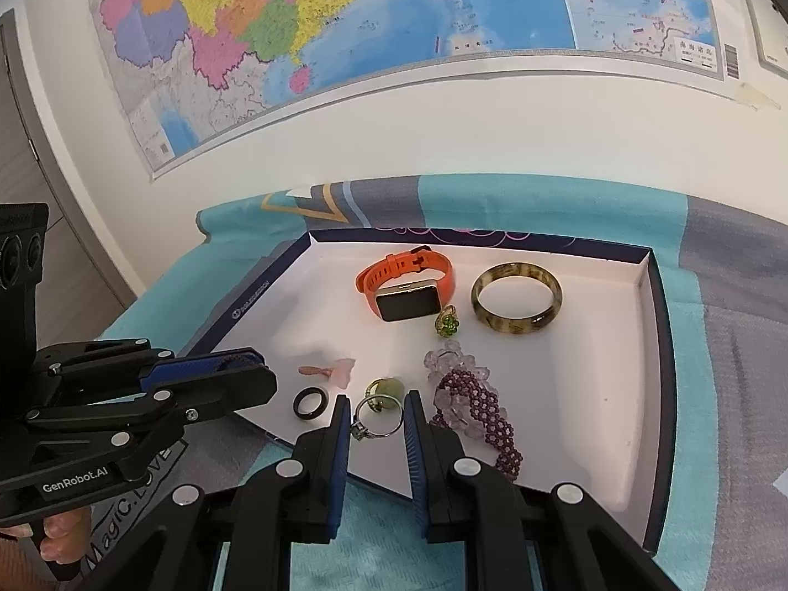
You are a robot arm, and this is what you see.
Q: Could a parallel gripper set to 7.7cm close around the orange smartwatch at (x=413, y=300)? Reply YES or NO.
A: YES.
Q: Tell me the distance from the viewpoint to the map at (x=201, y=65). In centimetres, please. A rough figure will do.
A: About 32cm.
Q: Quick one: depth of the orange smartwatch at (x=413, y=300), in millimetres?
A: About 219mm.
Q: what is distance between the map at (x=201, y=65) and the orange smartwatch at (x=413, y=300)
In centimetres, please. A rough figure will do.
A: About 44cm.
